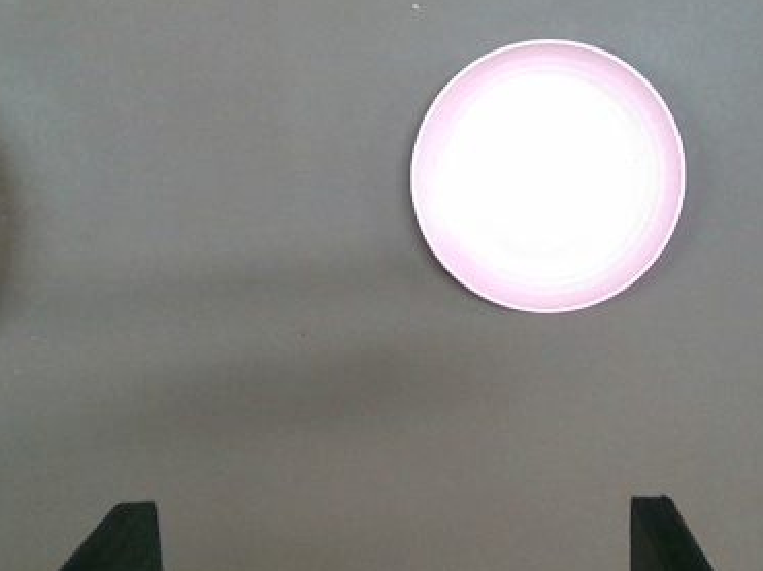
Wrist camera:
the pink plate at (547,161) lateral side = Right.
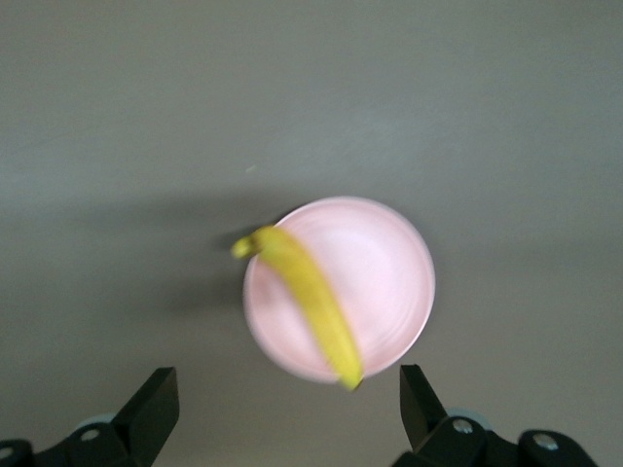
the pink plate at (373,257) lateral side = Right.
